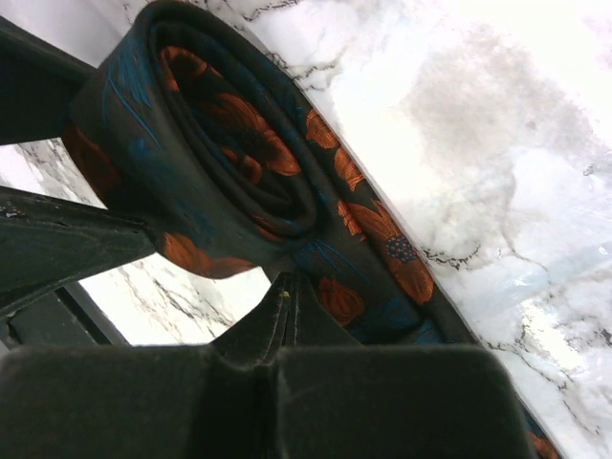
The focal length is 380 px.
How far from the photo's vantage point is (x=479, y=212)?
0.120m

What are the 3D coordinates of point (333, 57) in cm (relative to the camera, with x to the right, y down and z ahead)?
(0.8, -5.7, 12.2)

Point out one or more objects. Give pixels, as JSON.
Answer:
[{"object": "coil", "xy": [215, 143]}]

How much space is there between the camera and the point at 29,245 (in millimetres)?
93

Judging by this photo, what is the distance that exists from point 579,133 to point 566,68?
0.058 feet

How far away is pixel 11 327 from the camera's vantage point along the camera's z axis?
0.311 metres

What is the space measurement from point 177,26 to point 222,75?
0.019m

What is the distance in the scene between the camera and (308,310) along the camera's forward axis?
103mm

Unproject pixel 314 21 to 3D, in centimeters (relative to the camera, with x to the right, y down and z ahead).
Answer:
(0.2, -6.8, 12.0)

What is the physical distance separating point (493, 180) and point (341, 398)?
0.103 m

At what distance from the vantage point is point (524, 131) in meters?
0.106

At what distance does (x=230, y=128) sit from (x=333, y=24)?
0.047 metres

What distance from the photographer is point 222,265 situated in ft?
0.429

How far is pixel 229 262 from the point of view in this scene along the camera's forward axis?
128mm

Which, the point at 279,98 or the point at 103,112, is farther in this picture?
the point at 279,98

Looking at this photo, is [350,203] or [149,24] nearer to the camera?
[149,24]

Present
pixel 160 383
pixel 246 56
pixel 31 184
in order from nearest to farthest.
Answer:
pixel 160 383
pixel 246 56
pixel 31 184

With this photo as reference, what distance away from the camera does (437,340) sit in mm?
130
